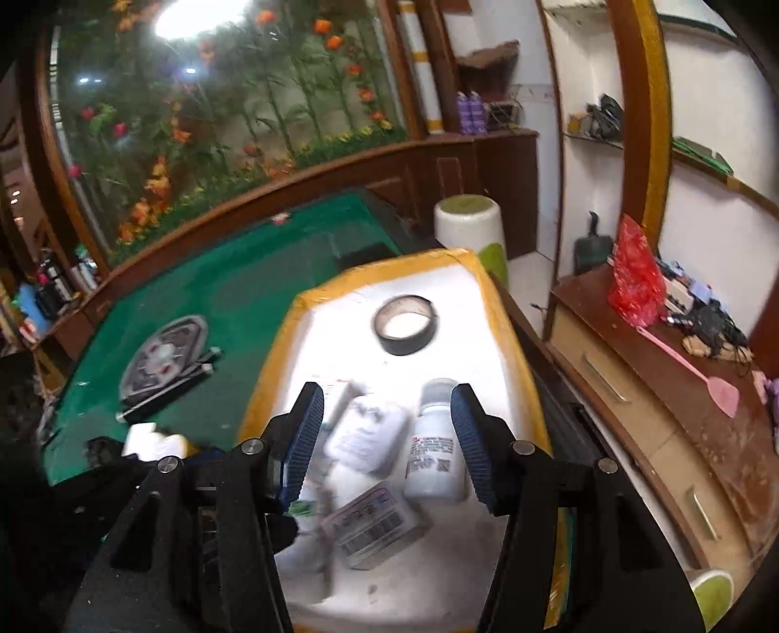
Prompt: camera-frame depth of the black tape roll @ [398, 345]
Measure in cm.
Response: ~24.3 cm

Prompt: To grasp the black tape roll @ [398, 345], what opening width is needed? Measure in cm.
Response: ~5.3 cm

